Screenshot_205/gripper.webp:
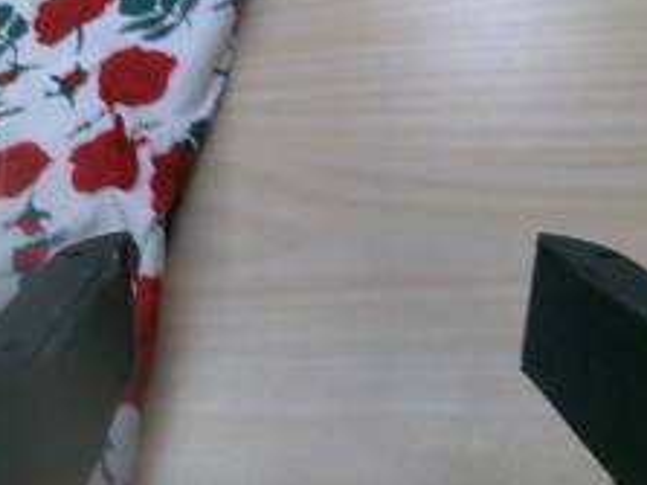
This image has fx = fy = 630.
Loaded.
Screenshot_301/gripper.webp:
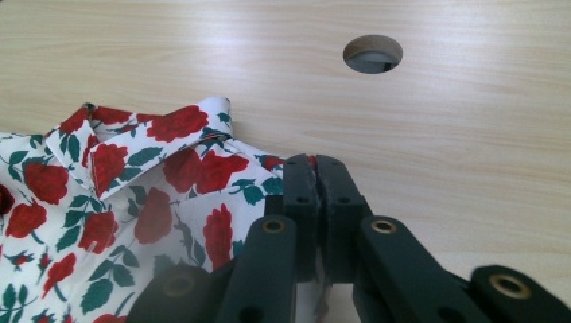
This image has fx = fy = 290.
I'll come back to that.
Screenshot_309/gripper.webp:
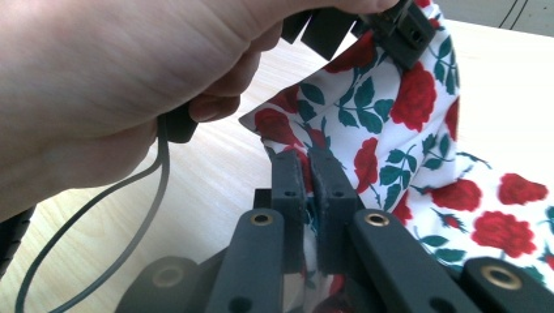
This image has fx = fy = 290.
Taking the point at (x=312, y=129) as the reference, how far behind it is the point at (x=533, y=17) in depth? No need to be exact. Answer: By about 95 centimeters.
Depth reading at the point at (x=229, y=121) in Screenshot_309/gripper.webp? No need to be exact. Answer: The depth is 30 centimeters.
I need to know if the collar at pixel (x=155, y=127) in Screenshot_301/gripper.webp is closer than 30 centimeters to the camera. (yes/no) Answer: yes
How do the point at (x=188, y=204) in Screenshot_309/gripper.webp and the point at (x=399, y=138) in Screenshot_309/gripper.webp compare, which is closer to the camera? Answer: Closer: the point at (x=399, y=138) in Screenshot_309/gripper.webp
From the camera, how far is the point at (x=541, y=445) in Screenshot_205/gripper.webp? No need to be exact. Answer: The depth is 14 centimeters.
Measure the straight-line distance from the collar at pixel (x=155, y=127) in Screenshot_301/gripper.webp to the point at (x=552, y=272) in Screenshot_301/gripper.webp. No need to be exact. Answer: 25 centimeters
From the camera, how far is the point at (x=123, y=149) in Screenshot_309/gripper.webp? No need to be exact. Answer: Its depth is about 10 centimeters.
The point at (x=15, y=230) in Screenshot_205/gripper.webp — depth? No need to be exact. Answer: It's 17 centimeters away.
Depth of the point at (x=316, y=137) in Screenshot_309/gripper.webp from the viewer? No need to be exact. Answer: About 14 centimeters.
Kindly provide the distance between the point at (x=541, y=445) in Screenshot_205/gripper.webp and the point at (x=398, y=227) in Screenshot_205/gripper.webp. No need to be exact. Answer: It's about 7 centimeters.
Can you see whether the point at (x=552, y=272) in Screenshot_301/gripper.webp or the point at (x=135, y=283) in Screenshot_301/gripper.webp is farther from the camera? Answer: The point at (x=135, y=283) in Screenshot_301/gripper.webp is further away.
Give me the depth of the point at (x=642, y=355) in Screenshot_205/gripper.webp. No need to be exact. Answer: About 8 centimeters.
